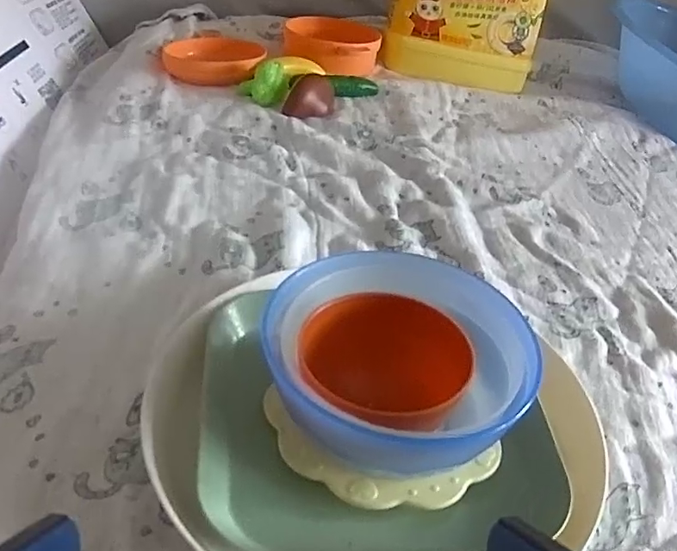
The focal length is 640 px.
Q: Between the spot at pixel (508, 102) and the spot at pixel (241, 388), what's closest to the camera?
A: The spot at pixel (241, 388).
Q: What distance is the spot at pixel (462, 57) from the camera at? (in cm) No need to be exact.
A: About 59 cm.
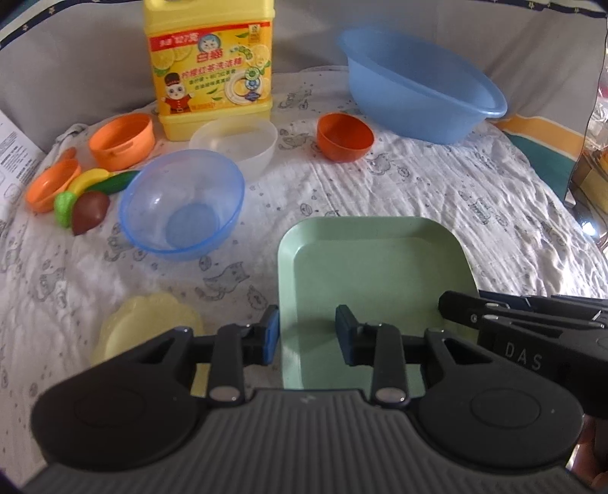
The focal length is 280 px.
Q: Between the spot at pixel (431, 45) and the spot at pixel (287, 163), what's closest to the camera?
A: The spot at pixel (287, 163).
Q: What distance is the spot at pixel (182, 280) from the camera at? (in cm) No need to be exact.
A: About 21 cm.
